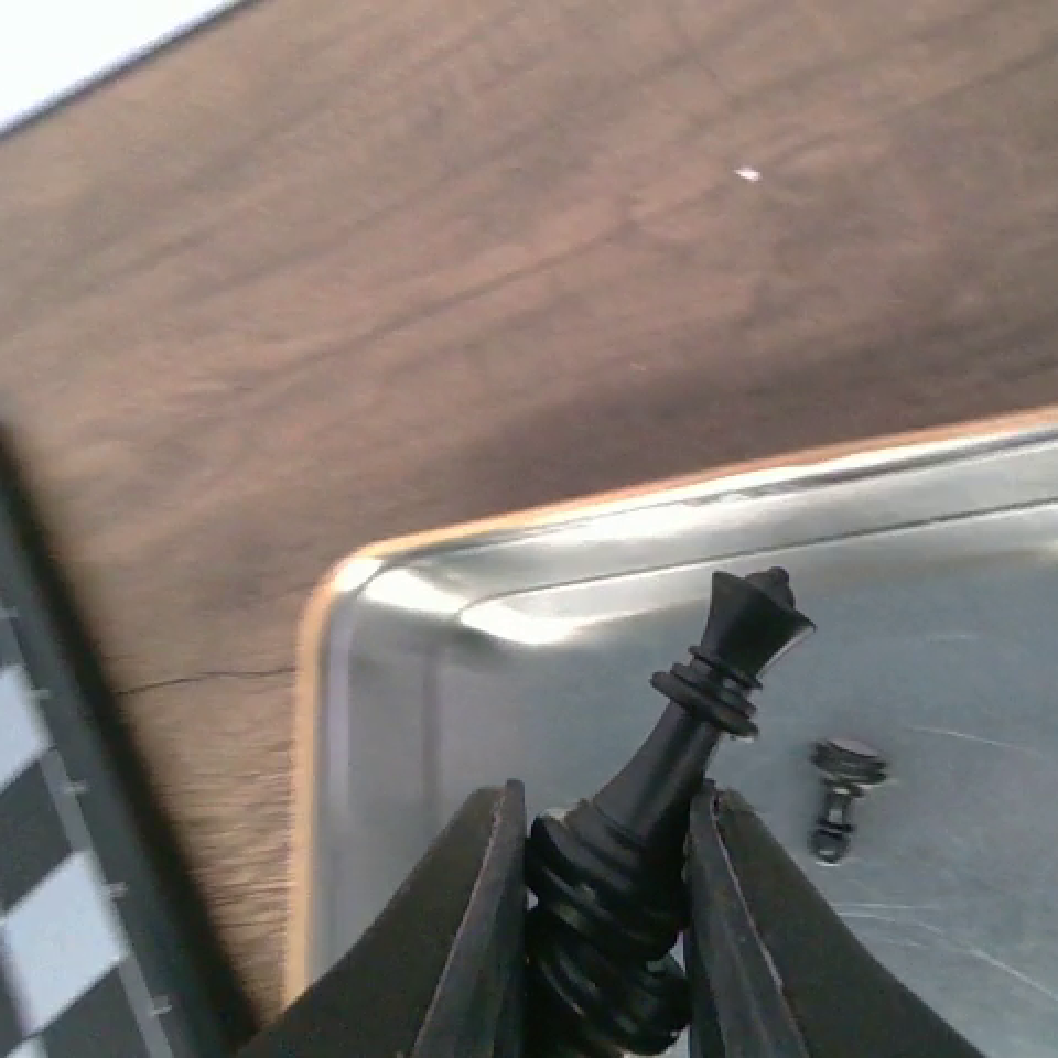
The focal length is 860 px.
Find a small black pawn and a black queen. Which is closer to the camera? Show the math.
Small black pawn: at (845, 790), depth ~ 18.0 cm
Black queen: at (693, 752), depth ~ 9.1 cm
Depths: 9.1 < 18.0
Closer to the camera: black queen
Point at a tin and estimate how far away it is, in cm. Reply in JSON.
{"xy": [995, 554], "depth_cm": 18.3}
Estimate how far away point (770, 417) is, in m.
0.213
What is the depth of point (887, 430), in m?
0.202
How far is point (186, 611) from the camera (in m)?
0.258
